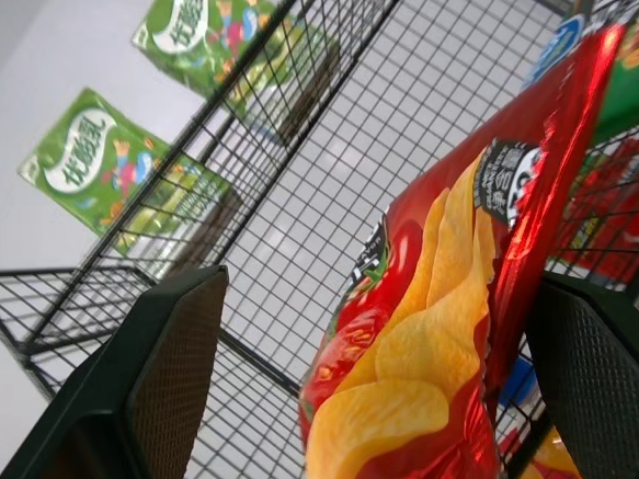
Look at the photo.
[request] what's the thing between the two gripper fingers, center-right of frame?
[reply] It's a shiny red bag with potato chips and tomatoes printed on it.
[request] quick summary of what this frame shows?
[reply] A gripper is around a shiny red bag of chips by a black wire rack, with green packages on a pale surface behind it.
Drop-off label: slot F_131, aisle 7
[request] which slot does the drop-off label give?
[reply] slot F_131
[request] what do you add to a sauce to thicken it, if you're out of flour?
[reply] cornstarch slurry
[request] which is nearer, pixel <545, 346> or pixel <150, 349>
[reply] Pixel <150, 349>.
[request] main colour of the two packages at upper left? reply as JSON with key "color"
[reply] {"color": "green"}
